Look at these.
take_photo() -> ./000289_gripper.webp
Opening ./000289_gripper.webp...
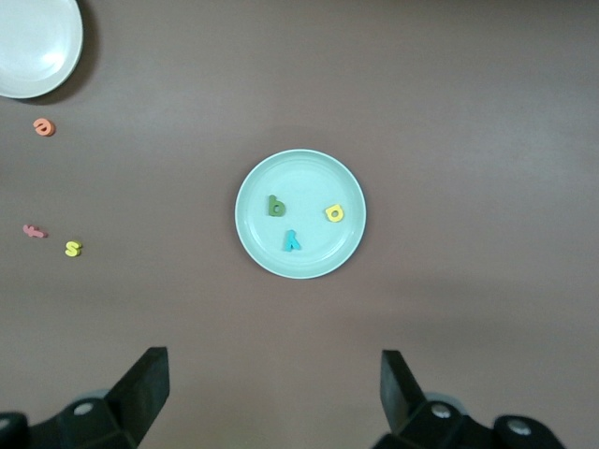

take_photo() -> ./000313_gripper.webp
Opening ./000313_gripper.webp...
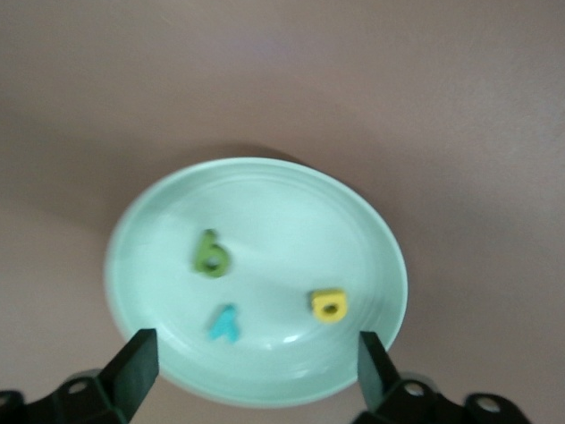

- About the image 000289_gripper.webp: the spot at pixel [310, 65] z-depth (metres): 0.54
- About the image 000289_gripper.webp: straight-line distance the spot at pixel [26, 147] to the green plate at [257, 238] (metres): 0.39
